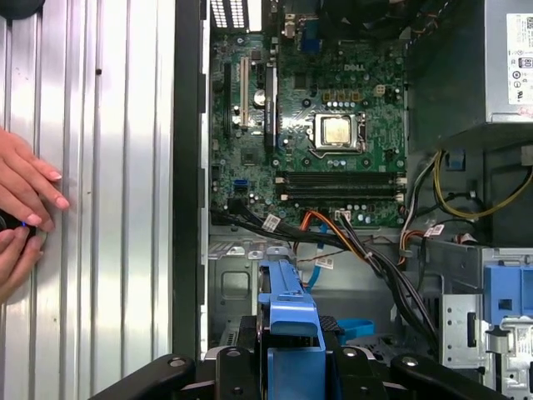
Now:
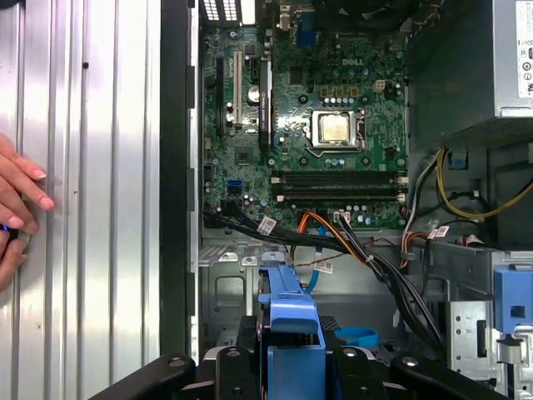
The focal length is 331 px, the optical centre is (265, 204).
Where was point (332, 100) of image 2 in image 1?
[334, 104]
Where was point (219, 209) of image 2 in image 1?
[226, 207]
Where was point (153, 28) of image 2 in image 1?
[164, 35]
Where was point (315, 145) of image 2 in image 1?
[317, 147]
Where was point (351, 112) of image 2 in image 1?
[352, 116]
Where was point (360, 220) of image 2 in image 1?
[360, 219]
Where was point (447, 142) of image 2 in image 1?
[444, 144]
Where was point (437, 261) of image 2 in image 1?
[433, 258]
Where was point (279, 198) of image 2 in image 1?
[283, 197]
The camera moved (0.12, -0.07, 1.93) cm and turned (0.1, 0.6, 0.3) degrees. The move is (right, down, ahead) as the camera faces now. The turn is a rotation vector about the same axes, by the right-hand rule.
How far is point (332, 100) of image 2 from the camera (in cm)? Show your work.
In image 1: (334, 104)
Lens distortion: small
Without the rotation = (334, 104) rotated by (-0.1, -0.6, -0.3) degrees = (330, 104)
Disparity in y = 104 - 100 = 4 px, too small to triangulate
Estimated depth ≈ 40.2 cm
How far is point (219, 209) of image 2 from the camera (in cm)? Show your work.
In image 1: (226, 207)
Lens distortion: small
Without the rotation = (226, 207) rotated by (-0.1, -0.6, -0.3) degrees = (222, 208)
Disparity in x = 222 - 219 = 3 px, too small to triangulate
Estimated depth ≈ 38.7 cm
